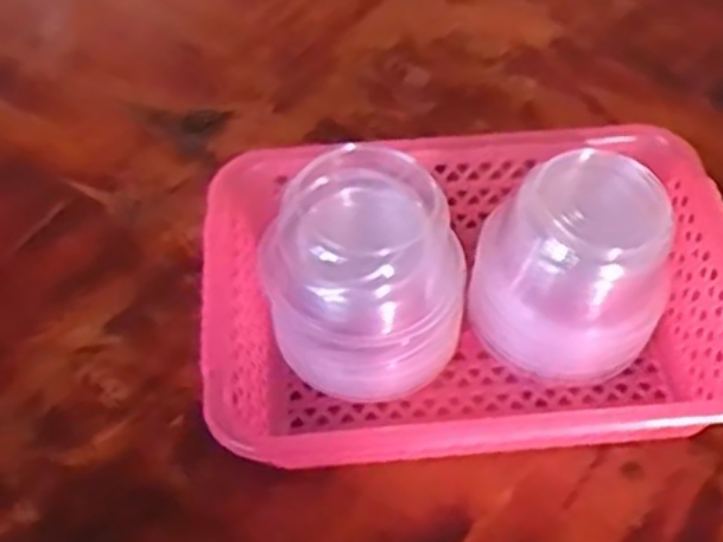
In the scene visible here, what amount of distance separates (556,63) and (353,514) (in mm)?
434

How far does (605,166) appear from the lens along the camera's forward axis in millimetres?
540

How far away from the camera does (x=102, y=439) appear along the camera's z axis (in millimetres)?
567

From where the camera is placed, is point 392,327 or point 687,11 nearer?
point 392,327

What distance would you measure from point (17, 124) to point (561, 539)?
1.708ft

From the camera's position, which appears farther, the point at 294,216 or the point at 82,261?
the point at 82,261

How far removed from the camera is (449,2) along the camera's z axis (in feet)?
2.723

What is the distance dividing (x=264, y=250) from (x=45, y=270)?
0.600 ft

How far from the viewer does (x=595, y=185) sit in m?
0.539

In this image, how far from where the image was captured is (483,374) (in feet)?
1.908

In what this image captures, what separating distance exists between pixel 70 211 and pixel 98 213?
0.071 ft

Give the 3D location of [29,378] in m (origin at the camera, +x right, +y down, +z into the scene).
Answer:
(-0.210, 0.068, 0.596)

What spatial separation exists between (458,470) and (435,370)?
6.5 cm

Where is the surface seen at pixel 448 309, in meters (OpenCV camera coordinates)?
(0.051, 0.022, 0.545)

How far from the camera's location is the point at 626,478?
539 millimetres

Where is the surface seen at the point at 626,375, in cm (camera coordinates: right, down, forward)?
(16.3, 6.4, 57.5)

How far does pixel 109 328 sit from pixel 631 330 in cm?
33.4

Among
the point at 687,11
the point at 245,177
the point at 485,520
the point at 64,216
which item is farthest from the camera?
the point at 687,11

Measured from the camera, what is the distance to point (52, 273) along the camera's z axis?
2.133ft

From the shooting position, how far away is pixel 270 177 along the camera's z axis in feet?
1.978

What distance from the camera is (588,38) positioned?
797mm

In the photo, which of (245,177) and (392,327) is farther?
(245,177)

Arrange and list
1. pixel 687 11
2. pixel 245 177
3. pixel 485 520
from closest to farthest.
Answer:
pixel 485 520
pixel 245 177
pixel 687 11
